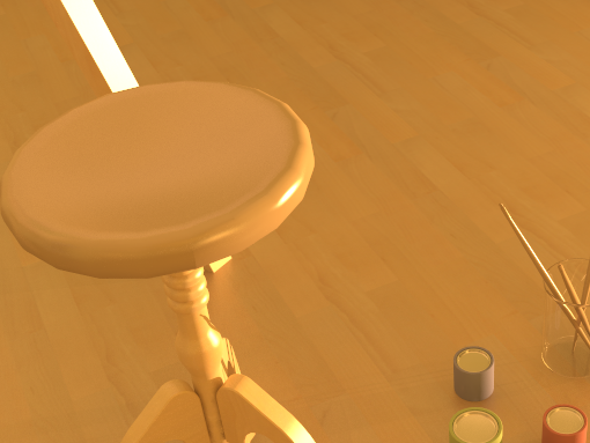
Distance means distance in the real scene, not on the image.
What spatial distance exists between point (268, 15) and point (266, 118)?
5.19 feet

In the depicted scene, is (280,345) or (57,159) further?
(280,345)

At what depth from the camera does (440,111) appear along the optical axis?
7.26 ft

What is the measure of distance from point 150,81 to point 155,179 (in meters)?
1.39

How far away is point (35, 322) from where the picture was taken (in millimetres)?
1791

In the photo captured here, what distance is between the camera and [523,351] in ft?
5.23

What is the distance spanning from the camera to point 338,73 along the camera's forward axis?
241 centimetres

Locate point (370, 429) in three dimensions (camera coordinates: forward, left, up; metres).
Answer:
(1.50, -0.11, -0.31)

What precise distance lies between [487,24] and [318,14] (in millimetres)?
439

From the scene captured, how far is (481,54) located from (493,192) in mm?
561

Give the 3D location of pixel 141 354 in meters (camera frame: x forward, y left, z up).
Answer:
(1.69, 0.25, -0.22)

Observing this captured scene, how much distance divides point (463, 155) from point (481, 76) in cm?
32

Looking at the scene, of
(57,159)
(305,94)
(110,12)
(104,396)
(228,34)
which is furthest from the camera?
(110,12)

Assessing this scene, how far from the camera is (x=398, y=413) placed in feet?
4.98

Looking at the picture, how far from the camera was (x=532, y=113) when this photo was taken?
2.16 metres

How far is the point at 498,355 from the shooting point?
5.23 feet

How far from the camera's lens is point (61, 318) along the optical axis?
1792 mm

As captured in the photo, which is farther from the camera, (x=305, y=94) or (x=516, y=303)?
(x=305, y=94)

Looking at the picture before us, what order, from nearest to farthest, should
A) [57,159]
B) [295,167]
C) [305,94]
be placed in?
[295,167]
[57,159]
[305,94]

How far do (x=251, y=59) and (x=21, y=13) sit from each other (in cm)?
78

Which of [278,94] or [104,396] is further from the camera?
[278,94]

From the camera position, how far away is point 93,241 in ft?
3.32

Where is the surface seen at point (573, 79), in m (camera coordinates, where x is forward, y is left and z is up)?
(2.26, -0.61, 0.31)
